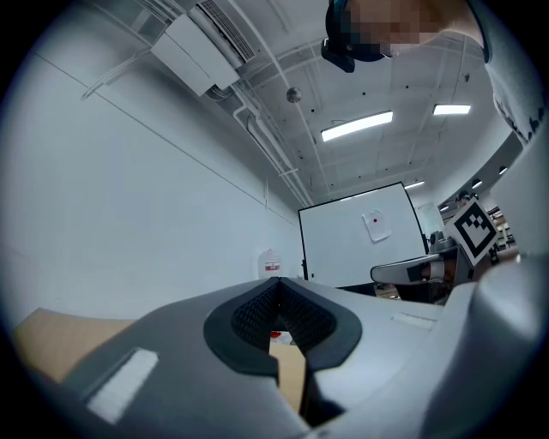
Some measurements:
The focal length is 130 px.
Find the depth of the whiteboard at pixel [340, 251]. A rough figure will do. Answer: 108 cm
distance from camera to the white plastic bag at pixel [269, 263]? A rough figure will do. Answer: 156 cm
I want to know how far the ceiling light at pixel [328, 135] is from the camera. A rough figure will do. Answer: 156 cm
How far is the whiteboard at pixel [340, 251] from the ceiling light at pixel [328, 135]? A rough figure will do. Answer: 155 cm
